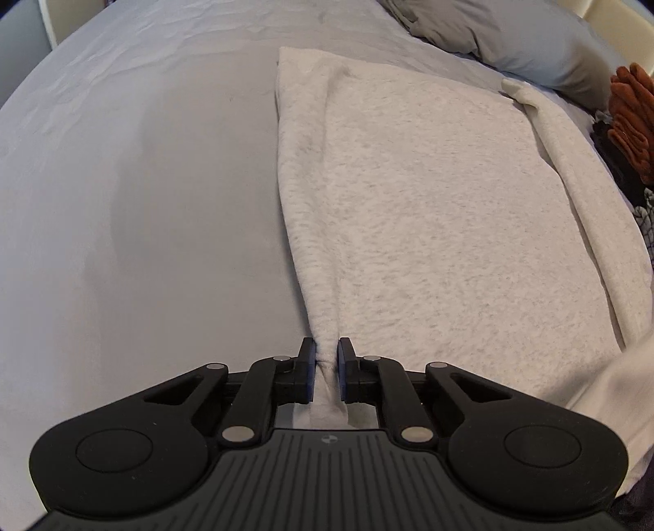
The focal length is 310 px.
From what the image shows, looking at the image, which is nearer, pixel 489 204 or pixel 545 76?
pixel 489 204

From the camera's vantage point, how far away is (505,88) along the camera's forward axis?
1.291 feet

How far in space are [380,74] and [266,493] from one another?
16.74 inches

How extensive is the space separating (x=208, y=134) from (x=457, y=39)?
514mm

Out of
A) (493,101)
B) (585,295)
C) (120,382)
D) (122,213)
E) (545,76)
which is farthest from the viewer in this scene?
(545,76)

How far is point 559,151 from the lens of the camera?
30.6 cm

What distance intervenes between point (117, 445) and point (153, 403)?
18mm

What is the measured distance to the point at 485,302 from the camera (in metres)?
0.221

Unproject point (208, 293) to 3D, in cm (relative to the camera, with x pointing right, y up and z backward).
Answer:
(-8.2, -1.4, -19.7)

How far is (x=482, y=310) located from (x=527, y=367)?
0.068 m

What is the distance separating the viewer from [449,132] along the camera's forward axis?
299 millimetres

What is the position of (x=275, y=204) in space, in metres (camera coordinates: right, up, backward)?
(-0.042, 0.054, -0.233)

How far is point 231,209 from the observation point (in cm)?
22.6

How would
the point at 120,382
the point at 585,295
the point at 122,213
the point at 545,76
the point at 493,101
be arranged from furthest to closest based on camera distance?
the point at 545,76 > the point at 493,101 > the point at 585,295 > the point at 122,213 > the point at 120,382

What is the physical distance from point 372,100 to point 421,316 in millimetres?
245

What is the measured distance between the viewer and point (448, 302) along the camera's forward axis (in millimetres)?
215

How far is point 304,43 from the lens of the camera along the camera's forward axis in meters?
0.364

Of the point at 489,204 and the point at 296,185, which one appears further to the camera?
the point at 489,204

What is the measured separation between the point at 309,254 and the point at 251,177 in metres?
0.105

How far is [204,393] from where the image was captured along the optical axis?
75 mm

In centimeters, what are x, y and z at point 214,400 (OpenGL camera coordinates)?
(-3.4, -3.8, -8.0)

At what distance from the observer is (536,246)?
0.256 meters

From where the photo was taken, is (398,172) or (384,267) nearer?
(384,267)
